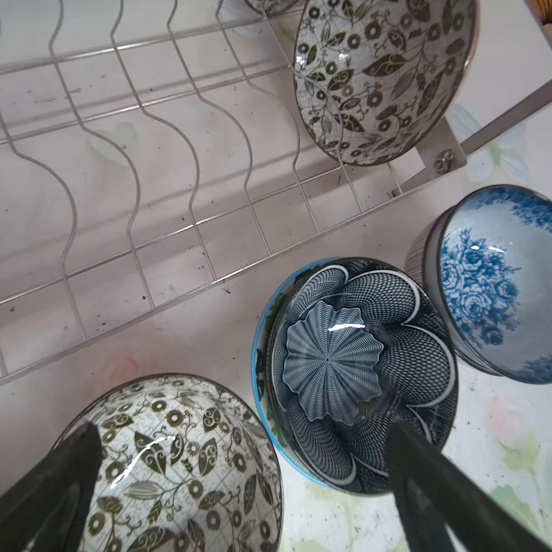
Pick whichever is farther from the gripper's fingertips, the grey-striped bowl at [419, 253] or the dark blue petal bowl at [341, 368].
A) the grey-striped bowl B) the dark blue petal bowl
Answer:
A
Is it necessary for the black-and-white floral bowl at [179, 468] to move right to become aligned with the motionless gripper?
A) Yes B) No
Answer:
A
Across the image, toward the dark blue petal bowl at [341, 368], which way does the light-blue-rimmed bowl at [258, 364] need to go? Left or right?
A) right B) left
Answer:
A
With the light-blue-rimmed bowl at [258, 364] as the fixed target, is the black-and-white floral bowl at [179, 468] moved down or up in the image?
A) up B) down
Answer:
A
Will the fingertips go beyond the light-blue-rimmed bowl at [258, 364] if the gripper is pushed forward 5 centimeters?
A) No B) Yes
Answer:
A
